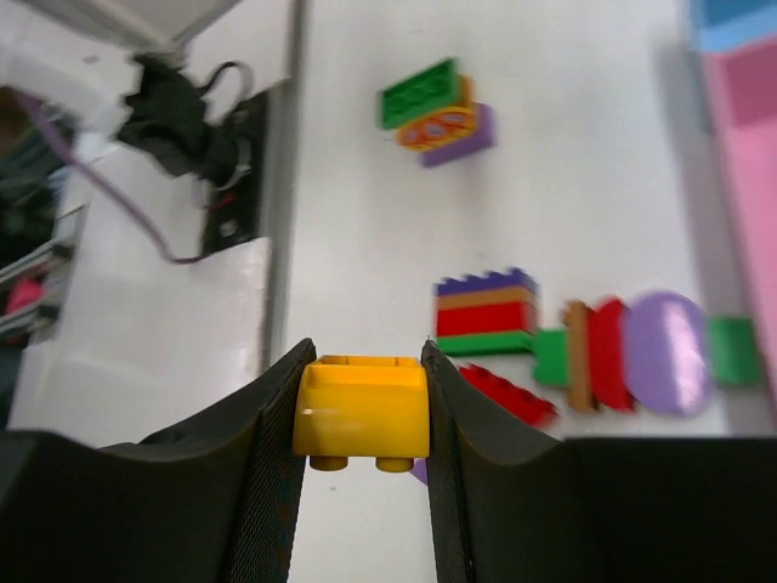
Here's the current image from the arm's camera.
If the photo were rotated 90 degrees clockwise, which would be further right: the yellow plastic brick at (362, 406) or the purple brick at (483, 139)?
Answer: The purple brick
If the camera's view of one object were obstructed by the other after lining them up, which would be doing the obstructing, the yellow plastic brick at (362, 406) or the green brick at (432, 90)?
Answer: The yellow plastic brick
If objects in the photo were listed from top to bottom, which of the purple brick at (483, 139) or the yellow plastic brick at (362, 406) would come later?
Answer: The yellow plastic brick
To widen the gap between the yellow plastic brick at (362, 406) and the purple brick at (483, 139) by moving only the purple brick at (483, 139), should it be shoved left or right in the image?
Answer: Right
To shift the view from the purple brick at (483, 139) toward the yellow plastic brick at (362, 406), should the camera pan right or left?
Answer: Left
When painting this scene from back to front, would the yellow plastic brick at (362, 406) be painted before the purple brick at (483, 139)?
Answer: No
